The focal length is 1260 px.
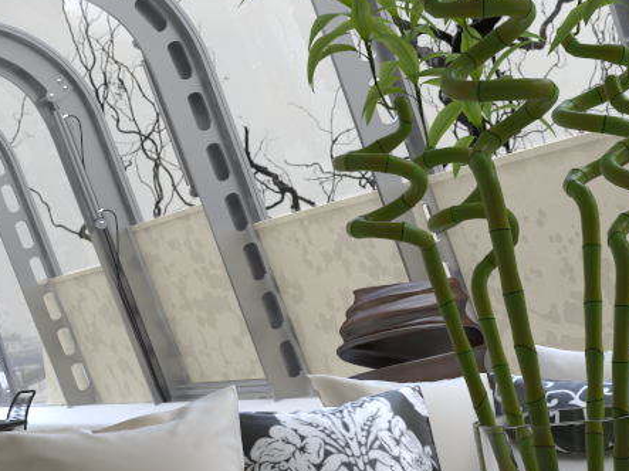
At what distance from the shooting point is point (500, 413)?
3.28m

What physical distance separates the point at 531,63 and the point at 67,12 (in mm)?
3382

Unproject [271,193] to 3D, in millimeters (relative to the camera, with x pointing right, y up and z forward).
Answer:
(-238, 228, 6976)

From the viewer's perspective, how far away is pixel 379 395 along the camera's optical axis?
3133mm

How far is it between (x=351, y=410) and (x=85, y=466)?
0.69m

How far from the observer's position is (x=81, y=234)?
9094mm

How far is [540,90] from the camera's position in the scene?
1280 mm

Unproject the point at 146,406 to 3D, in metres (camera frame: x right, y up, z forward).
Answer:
(-1.14, -1.16, 8.45)

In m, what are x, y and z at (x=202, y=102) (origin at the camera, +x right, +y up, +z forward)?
(-0.64, 0.74, 7.15)

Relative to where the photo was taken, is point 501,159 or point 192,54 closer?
point 501,159

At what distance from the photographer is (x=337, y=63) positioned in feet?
18.6

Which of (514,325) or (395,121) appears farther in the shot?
(395,121)

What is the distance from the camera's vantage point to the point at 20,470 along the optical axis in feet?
8.72

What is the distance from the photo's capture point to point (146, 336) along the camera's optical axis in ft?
27.4

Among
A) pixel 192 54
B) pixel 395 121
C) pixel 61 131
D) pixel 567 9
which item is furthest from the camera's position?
pixel 61 131

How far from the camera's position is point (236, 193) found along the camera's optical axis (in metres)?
7.10

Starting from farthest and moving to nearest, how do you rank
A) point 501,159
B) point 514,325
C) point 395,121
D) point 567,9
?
point 395,121, point 501,159, point 567,9, point 514,325

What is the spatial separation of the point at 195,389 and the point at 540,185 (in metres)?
3.55

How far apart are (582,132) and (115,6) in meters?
2.85

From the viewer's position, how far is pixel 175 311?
820 cm

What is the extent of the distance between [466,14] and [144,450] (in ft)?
5.32

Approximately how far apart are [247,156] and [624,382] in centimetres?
582

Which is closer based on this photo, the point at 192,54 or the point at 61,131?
the point at 192,54
